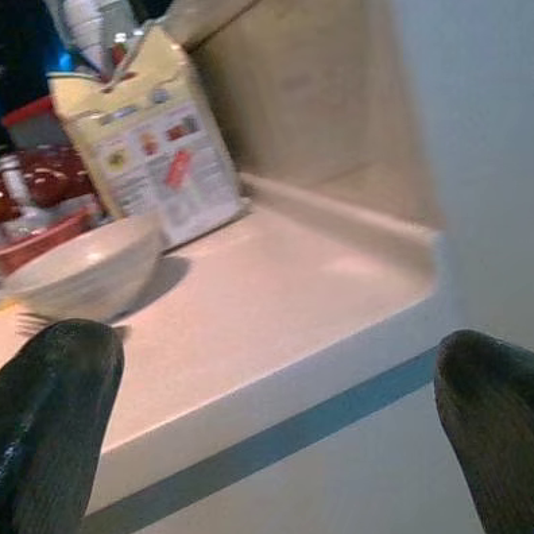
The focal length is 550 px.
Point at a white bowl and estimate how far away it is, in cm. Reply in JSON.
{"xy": [93, 275], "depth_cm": 44.1}
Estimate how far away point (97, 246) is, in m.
0.554
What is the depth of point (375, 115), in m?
0.335
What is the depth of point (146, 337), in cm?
41.9
